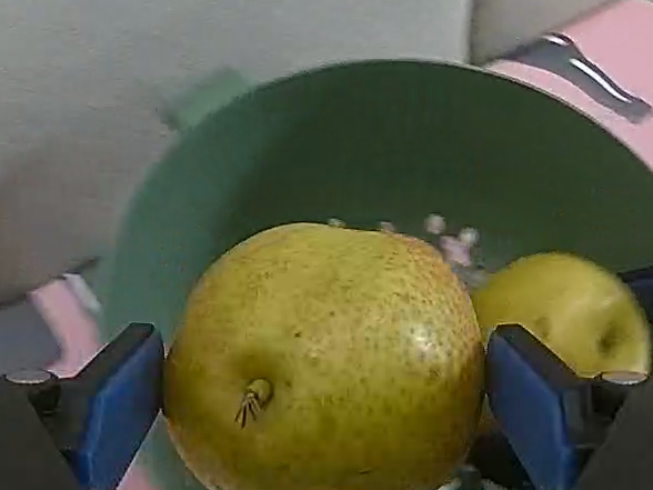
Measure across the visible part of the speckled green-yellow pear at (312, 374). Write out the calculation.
Real size ~ 5.2 cm
Opposite edges: (166, 367), (483, 383)
Size in the image = sqrt((483 - 166)**2 + (383 - 367)**2) = 317 px
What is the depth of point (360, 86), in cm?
31.0
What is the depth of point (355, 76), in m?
0.309
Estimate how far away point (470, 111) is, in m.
0.311
